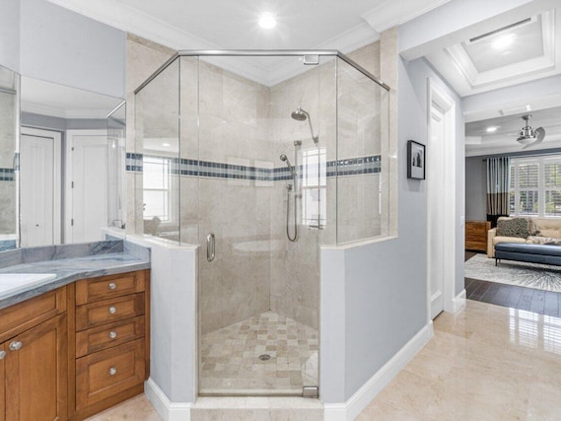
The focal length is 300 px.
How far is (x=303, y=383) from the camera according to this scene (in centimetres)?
185

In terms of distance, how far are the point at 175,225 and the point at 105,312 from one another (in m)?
0.64

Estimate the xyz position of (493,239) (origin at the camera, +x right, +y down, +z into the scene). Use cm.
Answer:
(464, 62, 644)

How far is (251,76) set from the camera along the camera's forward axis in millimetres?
2495

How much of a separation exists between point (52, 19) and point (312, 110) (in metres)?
1.88

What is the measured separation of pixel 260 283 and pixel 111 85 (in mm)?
1954

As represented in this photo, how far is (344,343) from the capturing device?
68.3 inches

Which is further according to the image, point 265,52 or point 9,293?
point 265,52

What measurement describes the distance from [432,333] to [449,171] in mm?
1762

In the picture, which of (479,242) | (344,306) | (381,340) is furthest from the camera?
(479,242)

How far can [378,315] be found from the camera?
2031mm

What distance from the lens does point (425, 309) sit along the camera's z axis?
267 cm

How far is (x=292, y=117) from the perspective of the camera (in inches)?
98.7

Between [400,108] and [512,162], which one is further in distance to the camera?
[512,162]

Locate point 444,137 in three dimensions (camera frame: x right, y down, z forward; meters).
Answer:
(1.85, -0.82, 3.35)

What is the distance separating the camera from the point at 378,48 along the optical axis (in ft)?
8.18

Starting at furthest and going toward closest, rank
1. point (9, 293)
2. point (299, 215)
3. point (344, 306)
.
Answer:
point (299, 215) → point (344, 306) → point (9, 293)

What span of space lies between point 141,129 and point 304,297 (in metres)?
1.82

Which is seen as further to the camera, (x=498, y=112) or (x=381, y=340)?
(x=498, y=112)

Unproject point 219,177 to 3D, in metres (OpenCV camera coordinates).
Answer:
(-0.49, -0.26, 2.44)

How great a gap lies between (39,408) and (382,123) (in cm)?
271

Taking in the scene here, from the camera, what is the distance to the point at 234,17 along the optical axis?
237 cm

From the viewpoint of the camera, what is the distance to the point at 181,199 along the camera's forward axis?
2.17 metres
